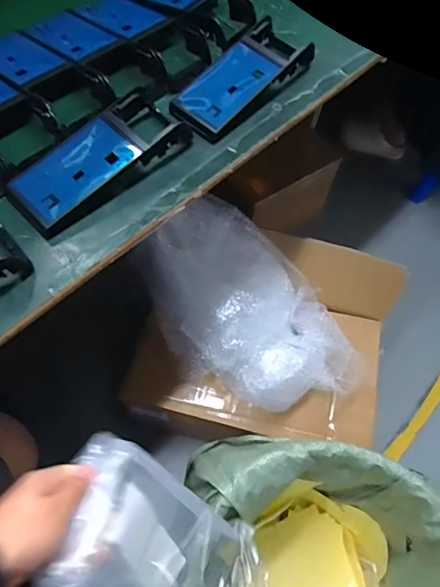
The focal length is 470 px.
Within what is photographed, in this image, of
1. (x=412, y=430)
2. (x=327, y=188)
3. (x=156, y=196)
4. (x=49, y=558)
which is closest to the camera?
(x=49, y=558)

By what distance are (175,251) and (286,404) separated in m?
0.362

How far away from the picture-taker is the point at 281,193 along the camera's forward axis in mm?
1231

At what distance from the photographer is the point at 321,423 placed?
92.7cm

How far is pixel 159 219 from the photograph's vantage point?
529 millimetres

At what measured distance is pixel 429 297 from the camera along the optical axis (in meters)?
1.280

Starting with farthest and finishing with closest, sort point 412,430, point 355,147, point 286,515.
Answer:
point 355,147
point 412,430
point 286,515

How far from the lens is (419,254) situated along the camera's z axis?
131.6 cm

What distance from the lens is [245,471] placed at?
2.139 feet

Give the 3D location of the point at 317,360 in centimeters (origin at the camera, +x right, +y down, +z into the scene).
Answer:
(18.7, 12.8, 89.0)

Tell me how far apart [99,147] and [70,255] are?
0.430ft

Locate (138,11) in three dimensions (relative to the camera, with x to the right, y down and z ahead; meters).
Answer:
(-0.115, -0.399, 0.661)

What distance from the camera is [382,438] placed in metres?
1.149

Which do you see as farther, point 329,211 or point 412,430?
point 329,211

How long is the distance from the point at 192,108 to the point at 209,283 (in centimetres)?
39.5

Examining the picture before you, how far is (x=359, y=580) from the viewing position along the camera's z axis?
2.847ft

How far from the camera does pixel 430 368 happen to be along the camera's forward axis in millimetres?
1241

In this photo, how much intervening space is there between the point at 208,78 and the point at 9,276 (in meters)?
0.359

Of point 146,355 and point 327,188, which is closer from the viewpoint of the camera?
point 146,355

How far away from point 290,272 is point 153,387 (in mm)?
362

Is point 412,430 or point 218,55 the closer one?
point 218,55

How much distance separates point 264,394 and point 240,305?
166 millimetres

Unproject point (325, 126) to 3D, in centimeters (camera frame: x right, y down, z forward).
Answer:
(37.9, -60.1, 167.5)
